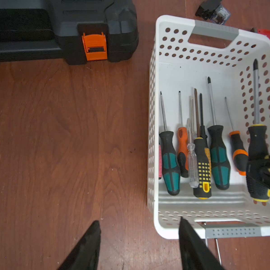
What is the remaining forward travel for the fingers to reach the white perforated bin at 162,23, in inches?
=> The white perforated bin at 162,23 is 9 in ahead.
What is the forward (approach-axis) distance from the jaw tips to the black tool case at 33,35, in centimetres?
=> About 22 cm, forward only.
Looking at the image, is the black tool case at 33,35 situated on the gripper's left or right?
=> Left!
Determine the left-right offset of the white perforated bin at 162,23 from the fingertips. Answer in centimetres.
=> About 4 cm right, I think.
